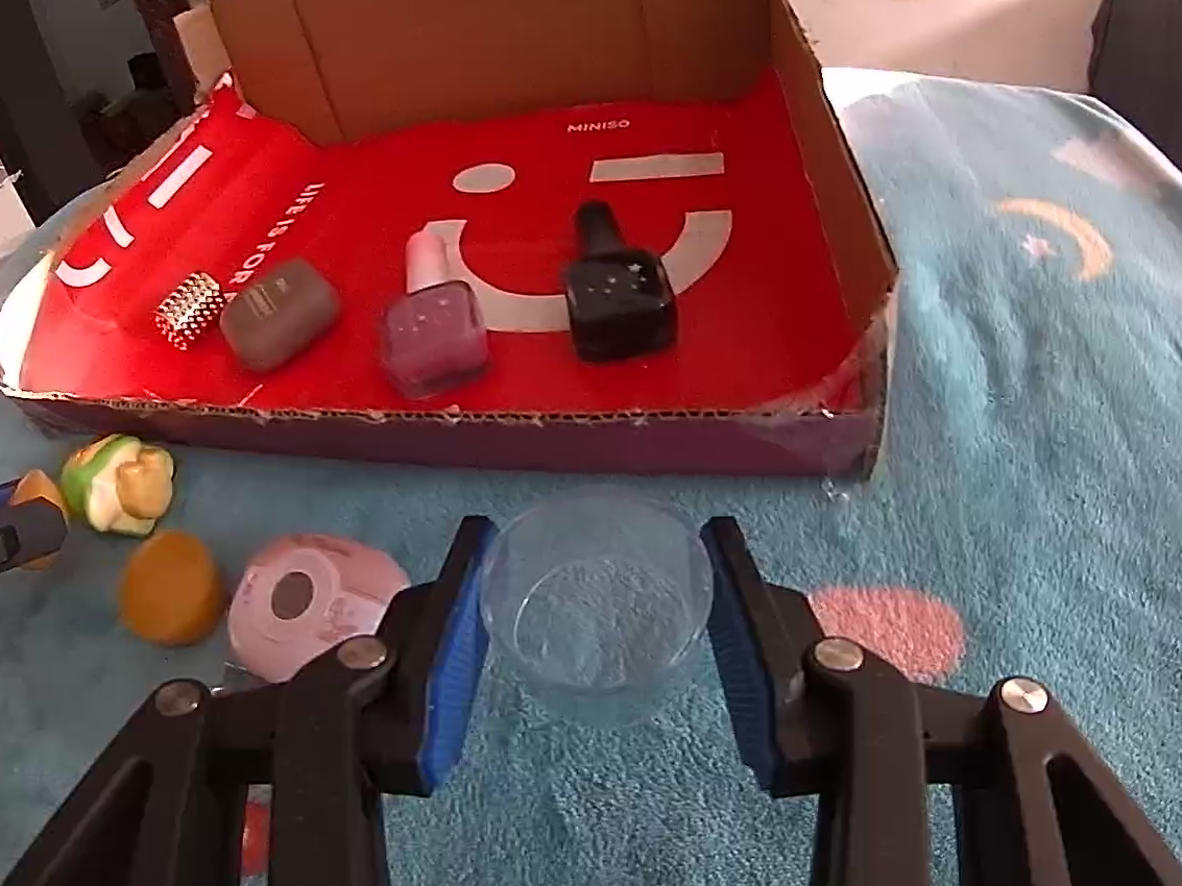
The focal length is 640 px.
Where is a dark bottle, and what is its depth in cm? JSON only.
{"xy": [621, 300], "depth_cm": 19.7}
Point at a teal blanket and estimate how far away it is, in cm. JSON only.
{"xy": [1125, 493], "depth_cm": 14.0}
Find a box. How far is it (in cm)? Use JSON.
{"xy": [585, 31], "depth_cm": 31.8}
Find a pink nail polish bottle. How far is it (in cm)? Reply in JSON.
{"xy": [435, 347], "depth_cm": 19.9}
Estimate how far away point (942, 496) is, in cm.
15.5
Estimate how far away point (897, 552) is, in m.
0.147
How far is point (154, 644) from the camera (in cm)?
15.3
